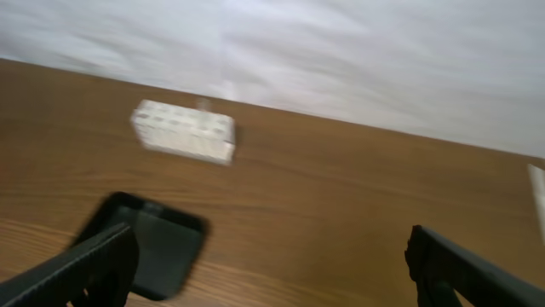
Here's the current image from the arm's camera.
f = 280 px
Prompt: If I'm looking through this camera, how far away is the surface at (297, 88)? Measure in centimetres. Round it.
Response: The camera is separated from the surface at (297, 88) by 62 cm.

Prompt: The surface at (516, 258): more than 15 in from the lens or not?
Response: Yes.

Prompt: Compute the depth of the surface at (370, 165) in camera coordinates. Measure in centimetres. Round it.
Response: The distance from the camera to the surface at (370, 165) is 60 cm.

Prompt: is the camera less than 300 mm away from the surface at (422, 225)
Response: No.

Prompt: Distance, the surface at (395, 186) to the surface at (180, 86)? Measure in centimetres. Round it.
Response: The actual distance between the surface at (395, 186) and the surface at (180, 86) is close to 54 cm.

